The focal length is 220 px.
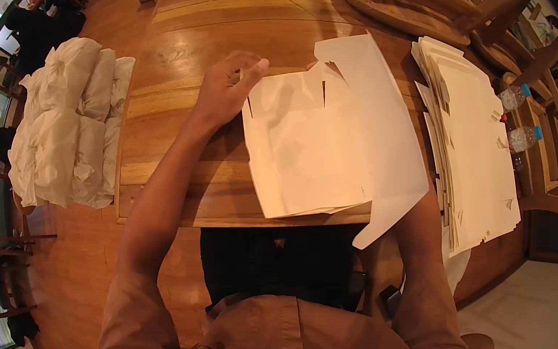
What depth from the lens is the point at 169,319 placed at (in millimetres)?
233

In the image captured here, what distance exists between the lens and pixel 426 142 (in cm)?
35.9

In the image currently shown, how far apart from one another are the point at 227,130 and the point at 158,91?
0.171 metres

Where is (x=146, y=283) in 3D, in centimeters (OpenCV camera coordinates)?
(-18.4, 15.1, 24.5)

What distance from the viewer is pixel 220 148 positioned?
1.132 ft

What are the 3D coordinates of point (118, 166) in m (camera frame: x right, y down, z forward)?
(-0.297, -0.020, 0.339)

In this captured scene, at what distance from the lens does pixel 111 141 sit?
46.5cm

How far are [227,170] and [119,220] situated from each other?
0.225 meters

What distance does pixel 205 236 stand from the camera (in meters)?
0.542

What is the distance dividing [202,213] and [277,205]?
0.117 m

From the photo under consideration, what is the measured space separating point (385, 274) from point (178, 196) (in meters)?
0.628

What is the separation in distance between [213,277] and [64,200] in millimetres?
427

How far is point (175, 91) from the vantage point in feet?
1.193

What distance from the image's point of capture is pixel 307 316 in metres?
0.296

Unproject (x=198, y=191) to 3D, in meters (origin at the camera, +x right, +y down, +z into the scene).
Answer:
(-0.126, 0.026, 0.333)

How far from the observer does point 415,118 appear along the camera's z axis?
37.1cm

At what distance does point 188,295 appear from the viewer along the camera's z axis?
3.308ft
